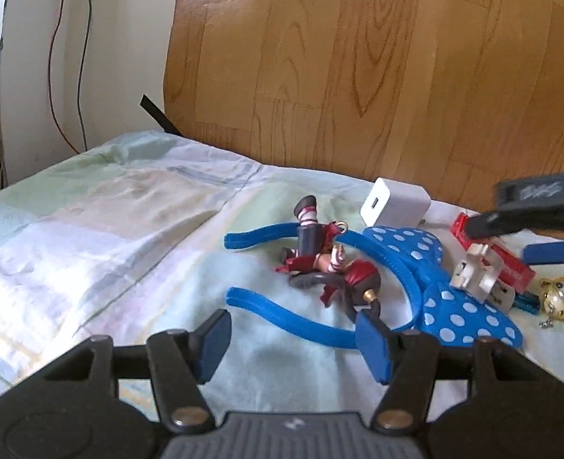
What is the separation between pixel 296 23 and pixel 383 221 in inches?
10.47

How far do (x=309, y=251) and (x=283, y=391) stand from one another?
3.72 inches

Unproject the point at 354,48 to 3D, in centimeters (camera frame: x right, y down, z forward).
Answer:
(8.6, -21.8, 37.2)

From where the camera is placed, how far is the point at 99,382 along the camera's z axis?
6.7 centimetres

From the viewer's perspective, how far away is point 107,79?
470 mm

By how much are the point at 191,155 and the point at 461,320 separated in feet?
1.230

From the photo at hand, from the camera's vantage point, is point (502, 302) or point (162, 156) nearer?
point (502, 302)

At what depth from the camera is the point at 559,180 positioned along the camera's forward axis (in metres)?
0.135

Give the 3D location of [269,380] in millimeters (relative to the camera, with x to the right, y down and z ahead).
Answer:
(-6, 71, 152)

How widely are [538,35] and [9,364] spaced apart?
22.75 inches

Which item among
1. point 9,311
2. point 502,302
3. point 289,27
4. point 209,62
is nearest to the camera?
point 9,311

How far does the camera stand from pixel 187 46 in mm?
421

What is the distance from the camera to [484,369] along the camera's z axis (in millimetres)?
69

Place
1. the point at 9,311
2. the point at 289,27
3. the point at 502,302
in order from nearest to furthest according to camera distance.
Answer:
the point at 9,311 → the point at 502,302 → the point at 289,27

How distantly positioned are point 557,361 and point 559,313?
0.192 feet

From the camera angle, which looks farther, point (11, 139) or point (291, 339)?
point (11, 139)

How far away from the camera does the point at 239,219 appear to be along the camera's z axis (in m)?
0.291

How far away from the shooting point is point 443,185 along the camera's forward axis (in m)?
0.424

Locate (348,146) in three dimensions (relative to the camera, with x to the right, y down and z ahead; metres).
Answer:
(0.084, -0.106, 0.431)

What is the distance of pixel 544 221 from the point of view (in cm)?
15.7

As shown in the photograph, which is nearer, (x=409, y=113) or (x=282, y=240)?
(x=282, y=240)

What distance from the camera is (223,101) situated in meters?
0.445

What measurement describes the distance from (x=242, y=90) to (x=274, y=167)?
113 mm
